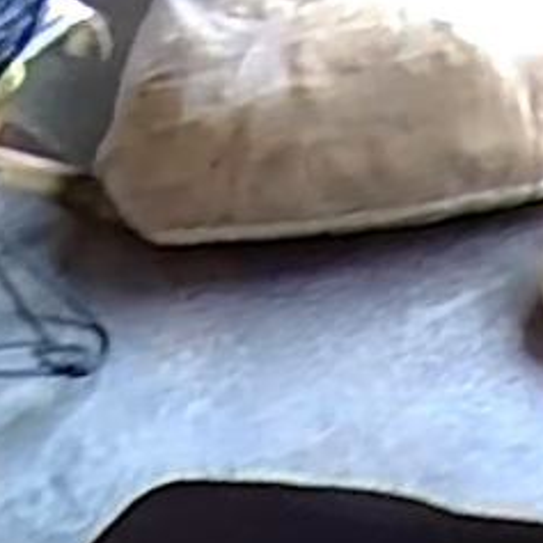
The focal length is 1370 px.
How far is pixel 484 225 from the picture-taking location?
3.414 ft

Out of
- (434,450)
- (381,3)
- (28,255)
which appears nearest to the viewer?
(434,450)

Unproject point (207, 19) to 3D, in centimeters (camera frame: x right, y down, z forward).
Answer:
(-4.8, -18.9, 103.3)

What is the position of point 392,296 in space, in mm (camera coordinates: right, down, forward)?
(89, 19, 1015)

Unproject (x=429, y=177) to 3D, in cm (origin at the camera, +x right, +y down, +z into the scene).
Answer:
(11.3, -6.7, 98.0)

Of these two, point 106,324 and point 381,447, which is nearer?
point 381,447

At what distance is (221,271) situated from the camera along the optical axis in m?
1.05

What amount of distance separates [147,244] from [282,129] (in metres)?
0.17

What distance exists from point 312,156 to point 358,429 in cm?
19.4

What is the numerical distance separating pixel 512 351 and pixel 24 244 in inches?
15.84

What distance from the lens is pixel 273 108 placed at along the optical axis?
3.179 feet

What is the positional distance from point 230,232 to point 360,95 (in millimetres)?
153

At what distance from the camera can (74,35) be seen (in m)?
0.99

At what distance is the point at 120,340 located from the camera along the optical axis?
102.0 cm

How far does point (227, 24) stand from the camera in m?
1.01

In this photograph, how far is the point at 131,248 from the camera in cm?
109.6

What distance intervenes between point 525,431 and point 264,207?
250mm

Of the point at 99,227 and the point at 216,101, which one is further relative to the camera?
the point at 99,227

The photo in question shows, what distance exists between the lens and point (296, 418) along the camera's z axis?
0.94m

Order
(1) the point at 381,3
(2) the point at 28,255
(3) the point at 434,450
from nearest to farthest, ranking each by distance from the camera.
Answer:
(3) the point at 434,450, (1) the point at 381,3, (2) the point at 28,255

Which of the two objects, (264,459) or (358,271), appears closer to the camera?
(264,459)

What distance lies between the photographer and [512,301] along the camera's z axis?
3.275 feet

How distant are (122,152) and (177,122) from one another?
0.217ft
